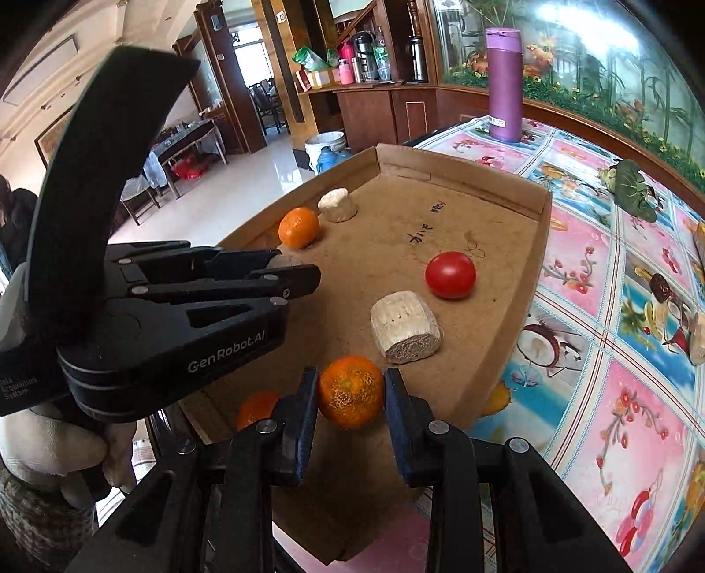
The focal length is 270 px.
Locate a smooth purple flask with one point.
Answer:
(504, 84)

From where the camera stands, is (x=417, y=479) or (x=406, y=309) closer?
(x=417, y=479)

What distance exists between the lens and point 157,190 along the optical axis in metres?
2.758

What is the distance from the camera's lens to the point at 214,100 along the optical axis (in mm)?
2775

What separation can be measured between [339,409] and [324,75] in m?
2.025

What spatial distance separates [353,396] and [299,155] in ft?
8.228

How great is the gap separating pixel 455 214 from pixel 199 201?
2.926 metres

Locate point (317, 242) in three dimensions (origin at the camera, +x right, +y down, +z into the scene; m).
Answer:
(-0.027, -0.054, 0.232)

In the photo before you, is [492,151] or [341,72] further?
[341,72]

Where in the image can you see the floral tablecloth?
(617, 397)

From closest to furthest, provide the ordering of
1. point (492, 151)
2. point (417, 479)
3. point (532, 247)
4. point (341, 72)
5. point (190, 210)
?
point (417, 479) < point (532, 247) < point (492, 151) < point (341, 72) < point (190, 210)

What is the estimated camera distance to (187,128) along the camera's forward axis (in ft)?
8.251

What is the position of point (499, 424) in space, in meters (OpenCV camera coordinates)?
(0.081, 0.064, 0.118)

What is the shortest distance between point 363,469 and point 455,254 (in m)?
0.133

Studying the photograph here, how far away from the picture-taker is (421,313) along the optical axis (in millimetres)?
132

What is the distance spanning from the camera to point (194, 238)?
1895mm

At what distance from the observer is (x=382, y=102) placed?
3.789ft

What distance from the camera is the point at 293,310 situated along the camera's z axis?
0.187 metres

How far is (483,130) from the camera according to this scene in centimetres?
38.7
